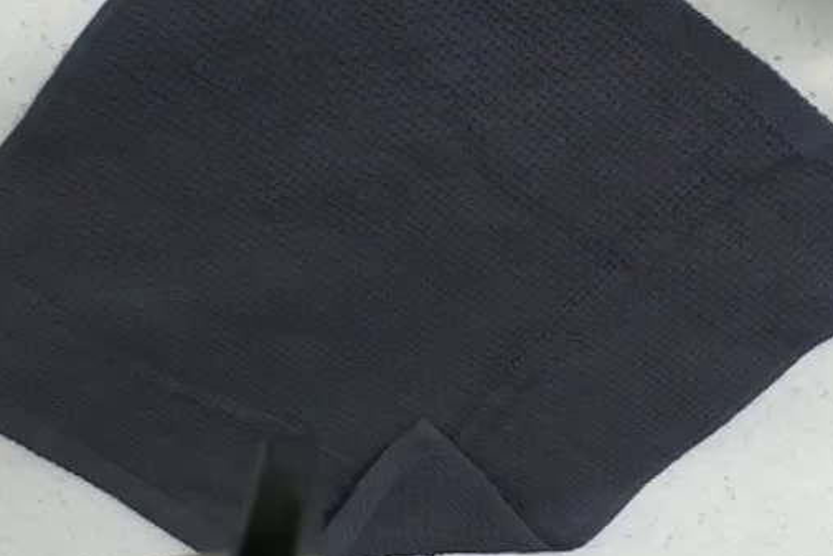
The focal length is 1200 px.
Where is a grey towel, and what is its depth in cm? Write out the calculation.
Pixel: (411, 208)
Opposite edges: (84, 31), (671, 459)
Apparent size = sqrt((671 - 84)^2 + (459 - 31)^2) = 726 px
Actual size ≈ 33.1 cm
Depth = focal length * actual size / apparent size = 1200 * 33.1 / 726 = 54.7 cm
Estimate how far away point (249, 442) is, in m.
0.580
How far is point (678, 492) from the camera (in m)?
0.601
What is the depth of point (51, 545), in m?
0.609
